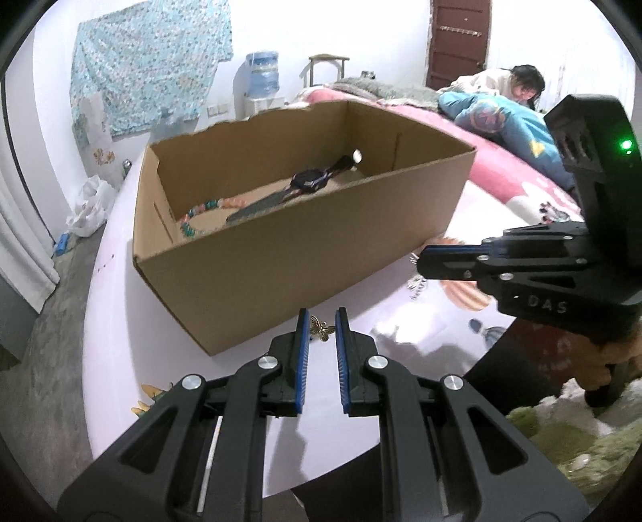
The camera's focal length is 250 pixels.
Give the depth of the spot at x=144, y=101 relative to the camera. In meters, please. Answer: Around 1.202 m
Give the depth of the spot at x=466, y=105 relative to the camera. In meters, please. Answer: Around 0.602 m
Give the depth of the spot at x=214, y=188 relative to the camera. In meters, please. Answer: Around 0.300 m
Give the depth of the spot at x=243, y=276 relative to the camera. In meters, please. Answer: Around 0.133 m
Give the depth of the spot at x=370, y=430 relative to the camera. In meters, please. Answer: Around 0.138 m
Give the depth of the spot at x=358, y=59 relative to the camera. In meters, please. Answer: Around 1.854 m
